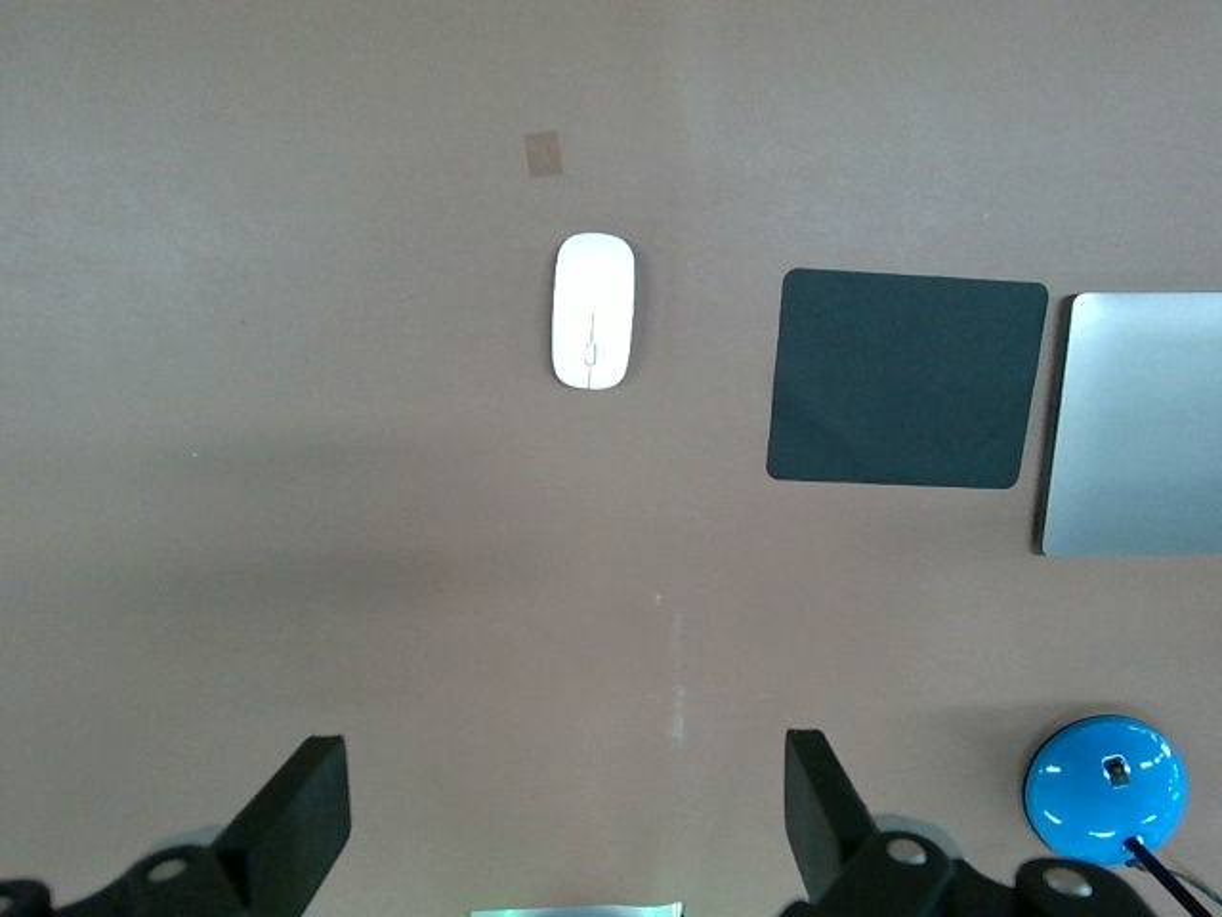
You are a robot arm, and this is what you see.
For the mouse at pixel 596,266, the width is 2.2 inches.
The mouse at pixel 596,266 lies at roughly 21.0 inches from the camera.
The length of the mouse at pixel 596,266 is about 4.4 inches.
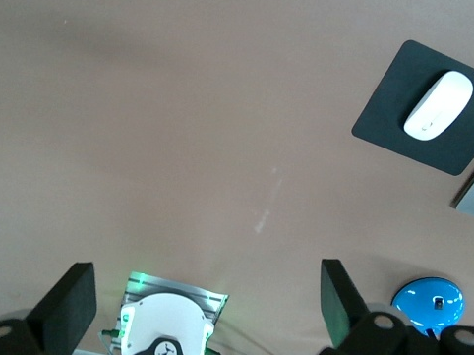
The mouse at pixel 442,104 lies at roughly 21.3 inches from the camera.
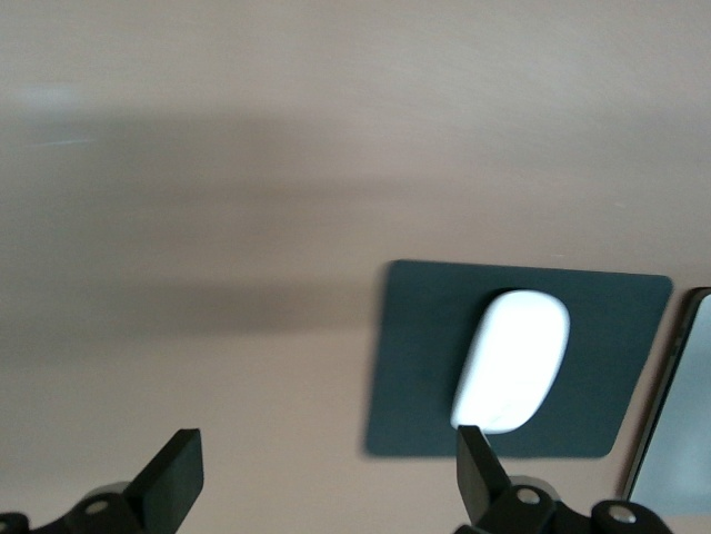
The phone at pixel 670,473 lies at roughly 13.9 inches from the camera.
